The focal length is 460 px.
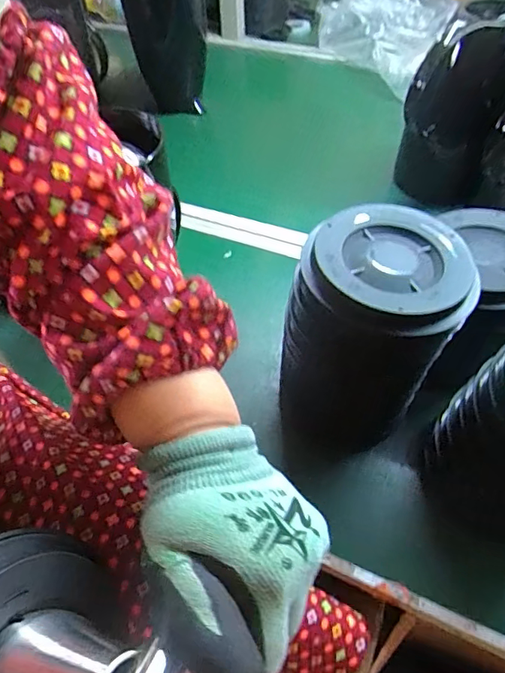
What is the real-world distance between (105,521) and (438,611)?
26.2 cm

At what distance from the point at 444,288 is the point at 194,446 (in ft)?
0.659

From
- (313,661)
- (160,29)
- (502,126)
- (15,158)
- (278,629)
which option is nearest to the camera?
(278,629)

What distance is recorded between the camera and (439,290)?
1.039 feet

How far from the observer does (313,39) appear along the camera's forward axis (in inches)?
38.63

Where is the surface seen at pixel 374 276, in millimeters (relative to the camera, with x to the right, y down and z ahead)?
(83, -40, 329)

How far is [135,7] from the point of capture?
0.772 metres

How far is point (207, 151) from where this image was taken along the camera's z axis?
2.909 feet

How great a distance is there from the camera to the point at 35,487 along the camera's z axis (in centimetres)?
28.0

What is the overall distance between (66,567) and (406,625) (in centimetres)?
29.8

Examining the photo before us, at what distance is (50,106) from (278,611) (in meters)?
0.248

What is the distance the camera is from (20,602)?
0.180 m

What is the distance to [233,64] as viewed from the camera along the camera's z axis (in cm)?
101.1

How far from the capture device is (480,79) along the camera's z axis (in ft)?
2.120

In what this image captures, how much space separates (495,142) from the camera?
0.518 metres

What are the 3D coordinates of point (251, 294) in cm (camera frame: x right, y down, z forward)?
(-0.2, -4.9, 56.8)

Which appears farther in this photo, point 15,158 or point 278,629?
point 15,158

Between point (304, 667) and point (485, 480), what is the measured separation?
0.214 m

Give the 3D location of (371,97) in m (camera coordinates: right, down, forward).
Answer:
(0.201, -0.405, 0.847)

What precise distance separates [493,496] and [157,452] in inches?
12.08

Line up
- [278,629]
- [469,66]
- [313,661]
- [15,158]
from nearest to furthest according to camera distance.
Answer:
[278,629] < [15,158] < [313,661] < [469,66]

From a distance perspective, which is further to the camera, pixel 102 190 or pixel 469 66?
pixel 469 66

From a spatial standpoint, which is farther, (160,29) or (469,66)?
(160,29)
